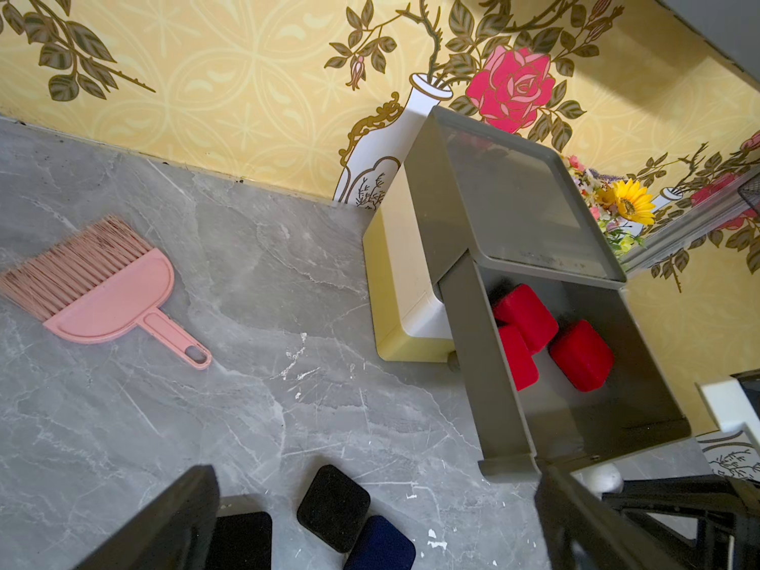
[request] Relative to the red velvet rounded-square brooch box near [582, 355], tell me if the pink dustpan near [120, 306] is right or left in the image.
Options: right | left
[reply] left
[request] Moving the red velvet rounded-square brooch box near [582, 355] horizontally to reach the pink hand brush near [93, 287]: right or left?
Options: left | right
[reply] left
